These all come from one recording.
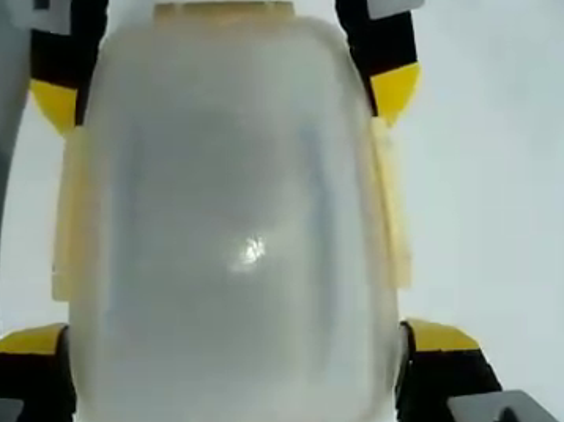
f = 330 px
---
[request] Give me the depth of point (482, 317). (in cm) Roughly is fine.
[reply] 19 cm.
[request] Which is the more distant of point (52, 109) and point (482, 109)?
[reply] Point (482, 109).
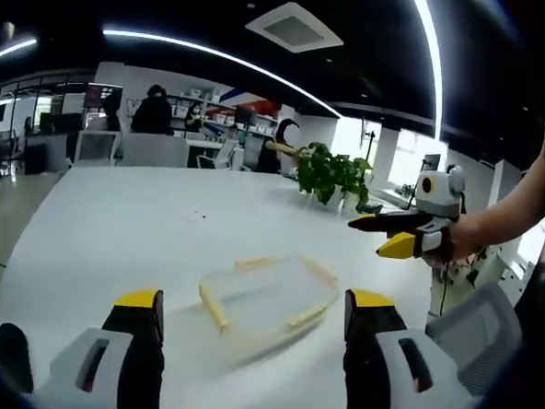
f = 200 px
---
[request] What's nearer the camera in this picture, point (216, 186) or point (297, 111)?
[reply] Point (216, 186).
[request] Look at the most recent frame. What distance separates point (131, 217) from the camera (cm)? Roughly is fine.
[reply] 39 cm.
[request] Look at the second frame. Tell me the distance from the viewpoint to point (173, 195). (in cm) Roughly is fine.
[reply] 60 cm.
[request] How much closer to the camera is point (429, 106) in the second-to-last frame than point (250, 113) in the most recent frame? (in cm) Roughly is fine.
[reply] 393 cm.
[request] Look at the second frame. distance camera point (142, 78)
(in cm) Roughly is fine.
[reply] 341 cm.
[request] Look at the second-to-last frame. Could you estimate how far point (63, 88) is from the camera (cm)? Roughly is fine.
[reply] 12 cm.
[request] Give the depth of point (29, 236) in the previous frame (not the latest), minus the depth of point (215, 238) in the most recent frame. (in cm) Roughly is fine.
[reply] -27 cm.
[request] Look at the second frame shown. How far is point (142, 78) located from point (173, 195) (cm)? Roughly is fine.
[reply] 524 cm.
